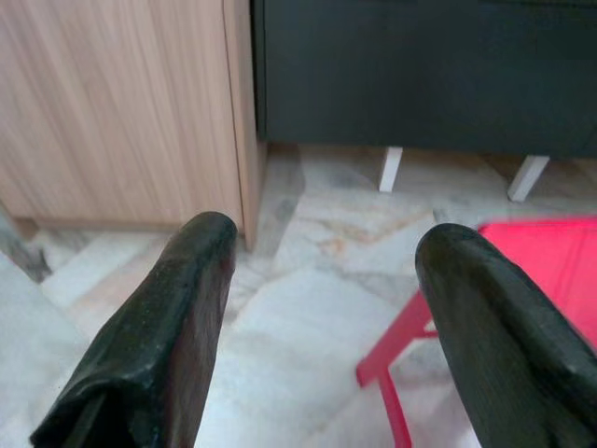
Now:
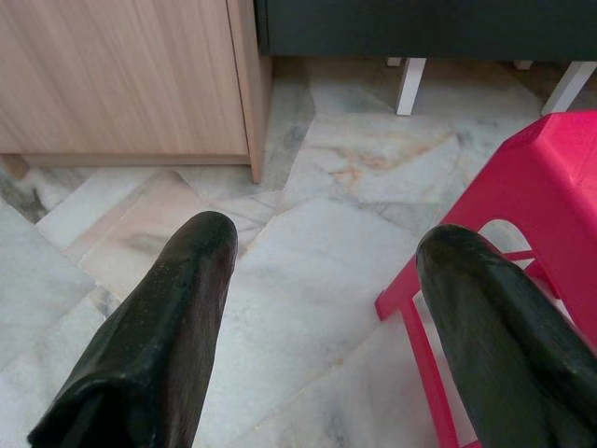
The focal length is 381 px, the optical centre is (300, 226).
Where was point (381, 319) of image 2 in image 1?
[361, 387]
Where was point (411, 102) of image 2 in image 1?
[392, 180]
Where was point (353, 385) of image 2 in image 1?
out of view
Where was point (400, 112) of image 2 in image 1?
[382, 189]
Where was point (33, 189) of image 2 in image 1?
[40, 250]
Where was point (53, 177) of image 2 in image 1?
[60, 239]
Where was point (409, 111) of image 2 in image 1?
[390, 188]
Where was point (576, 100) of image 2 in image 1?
[537, 183]
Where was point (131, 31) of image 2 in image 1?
[149, 124]
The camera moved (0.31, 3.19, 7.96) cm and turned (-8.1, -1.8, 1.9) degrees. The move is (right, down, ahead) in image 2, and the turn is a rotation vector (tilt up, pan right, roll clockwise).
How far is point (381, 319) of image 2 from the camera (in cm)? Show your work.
Same point in image 1: (361, 387)
Lens distortion: small
Corrected for the turn = (361, 387) rotated by (8.1, 1.8, -1.9) degrees = (374, 325)
Parallax in x = 374 - 381 = -7 px, too small to triangulate
Depth ≈ 69.2 cm
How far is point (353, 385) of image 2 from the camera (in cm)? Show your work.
Same point in image 1: out of view, so can't triangulate
Depth ≈ 62.6 cm
